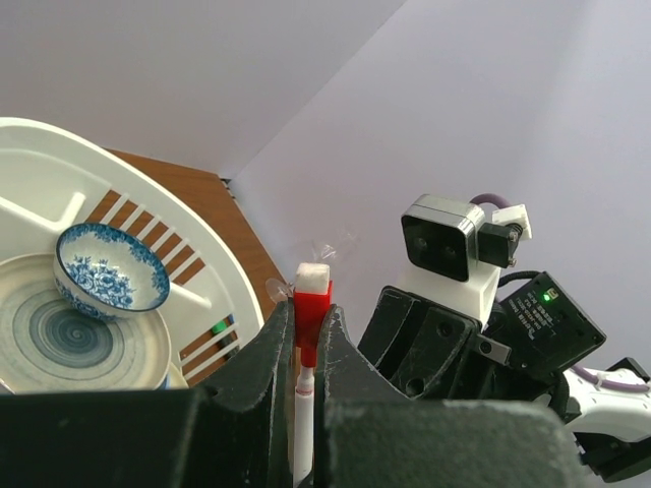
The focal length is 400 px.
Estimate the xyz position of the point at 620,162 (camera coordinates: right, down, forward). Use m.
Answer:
(0.516, -0.152, 0.700)

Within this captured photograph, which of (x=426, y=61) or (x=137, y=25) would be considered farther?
(x=426, y=61)

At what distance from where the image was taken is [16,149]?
0.383 meters

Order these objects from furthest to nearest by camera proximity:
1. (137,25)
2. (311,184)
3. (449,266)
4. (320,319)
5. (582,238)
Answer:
(311,184) > (582,238) > (137,25) > (449,266) > (320,319)

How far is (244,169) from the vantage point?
1.053 m

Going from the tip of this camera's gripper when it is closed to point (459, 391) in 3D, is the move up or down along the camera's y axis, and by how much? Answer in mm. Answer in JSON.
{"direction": "down", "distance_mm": 53}

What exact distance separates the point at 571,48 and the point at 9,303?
3.062 feet

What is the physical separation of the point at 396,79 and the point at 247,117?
0.343m

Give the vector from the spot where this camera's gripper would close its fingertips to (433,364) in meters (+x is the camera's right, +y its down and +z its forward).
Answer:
(0.059, 0.034, 0.047)

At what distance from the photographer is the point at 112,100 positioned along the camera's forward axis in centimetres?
65.0

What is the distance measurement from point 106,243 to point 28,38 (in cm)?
30.5

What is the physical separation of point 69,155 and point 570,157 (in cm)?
79.5

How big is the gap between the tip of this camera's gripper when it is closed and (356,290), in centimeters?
77.8

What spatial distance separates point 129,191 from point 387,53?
26.32 inches

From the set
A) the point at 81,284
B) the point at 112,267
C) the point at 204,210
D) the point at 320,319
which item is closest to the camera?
the point at 320,319

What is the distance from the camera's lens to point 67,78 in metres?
0.578

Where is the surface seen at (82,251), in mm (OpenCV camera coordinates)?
(-270, 5, 426)

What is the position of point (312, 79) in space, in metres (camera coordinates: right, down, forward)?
(-0.044, -0.386, 0.912)

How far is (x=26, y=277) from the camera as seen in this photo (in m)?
0.383

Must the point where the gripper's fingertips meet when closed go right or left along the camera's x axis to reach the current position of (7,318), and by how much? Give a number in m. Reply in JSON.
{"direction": "left", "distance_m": 0.278}

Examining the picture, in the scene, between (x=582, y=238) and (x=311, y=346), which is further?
(x=582, y=238)

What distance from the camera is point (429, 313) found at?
0.209 meters

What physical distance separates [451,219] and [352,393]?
159 mm

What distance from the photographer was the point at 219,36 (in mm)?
672

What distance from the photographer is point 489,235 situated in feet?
0.680

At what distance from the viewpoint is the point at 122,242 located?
45.3cm
